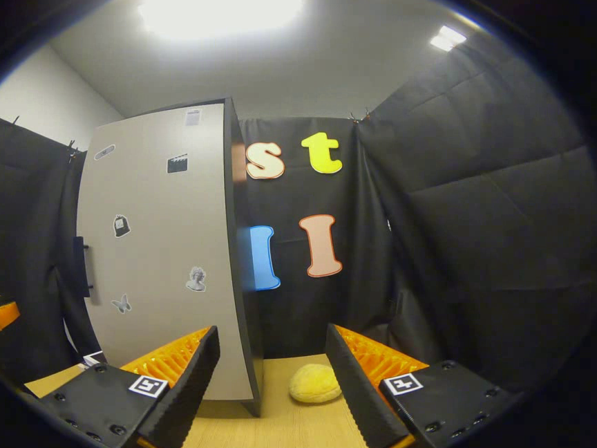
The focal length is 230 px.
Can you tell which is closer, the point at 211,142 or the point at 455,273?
the point at 211,142

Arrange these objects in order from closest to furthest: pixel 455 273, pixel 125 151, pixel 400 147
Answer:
pixel 125 151
pixel 455 273
pixel 400 147

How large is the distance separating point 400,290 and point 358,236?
0.331 m

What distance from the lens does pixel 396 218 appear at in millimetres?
856

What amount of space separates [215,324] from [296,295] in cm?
57.4

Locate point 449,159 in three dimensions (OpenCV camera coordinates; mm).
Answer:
(479, -233, 542)

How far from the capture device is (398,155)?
78.3 centimetres

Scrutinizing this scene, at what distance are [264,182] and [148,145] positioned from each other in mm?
603

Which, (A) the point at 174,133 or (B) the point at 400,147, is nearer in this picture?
(A) the point at 174,133

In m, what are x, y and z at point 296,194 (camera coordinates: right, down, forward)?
(-0.009, -0.144, 0.942)

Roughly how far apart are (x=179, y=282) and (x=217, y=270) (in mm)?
72

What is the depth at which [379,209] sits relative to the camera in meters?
0.940

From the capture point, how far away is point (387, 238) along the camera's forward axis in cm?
91.3

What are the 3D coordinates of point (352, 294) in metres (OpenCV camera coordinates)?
(0.247, 0.350, 0.917)

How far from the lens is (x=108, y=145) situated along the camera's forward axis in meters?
0.319

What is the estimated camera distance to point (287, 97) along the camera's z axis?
3.678 ft

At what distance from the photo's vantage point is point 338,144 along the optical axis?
40.49 inches

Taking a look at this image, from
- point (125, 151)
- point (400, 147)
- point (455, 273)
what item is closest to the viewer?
point (125, 151)

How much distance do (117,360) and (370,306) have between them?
95.6cm

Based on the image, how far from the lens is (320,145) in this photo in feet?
3.316

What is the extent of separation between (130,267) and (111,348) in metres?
0.219

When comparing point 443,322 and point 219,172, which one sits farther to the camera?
point 443,322

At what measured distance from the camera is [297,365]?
2.029 ft
